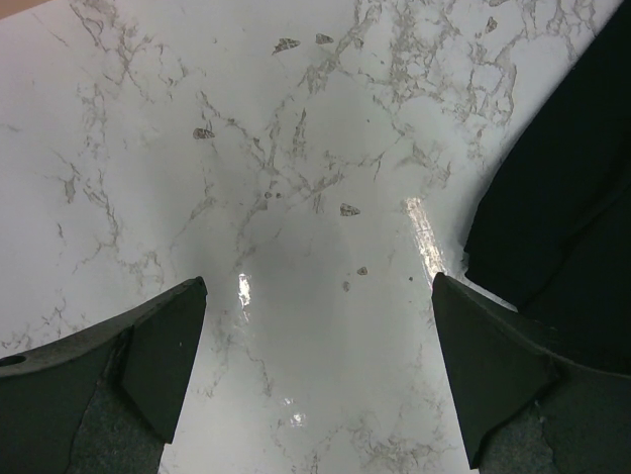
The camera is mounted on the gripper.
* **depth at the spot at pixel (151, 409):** 10.3 centimetres
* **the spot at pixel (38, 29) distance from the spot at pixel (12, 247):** 10.8 centimetres
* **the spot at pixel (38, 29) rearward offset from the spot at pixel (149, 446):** 9.3 centimetres
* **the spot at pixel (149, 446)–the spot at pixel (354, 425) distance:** 14.5 centimetres
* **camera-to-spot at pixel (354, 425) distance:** 22.0 centimetres
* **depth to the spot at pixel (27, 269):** 20.1 centimetres
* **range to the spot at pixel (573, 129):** 21.4 centimetres
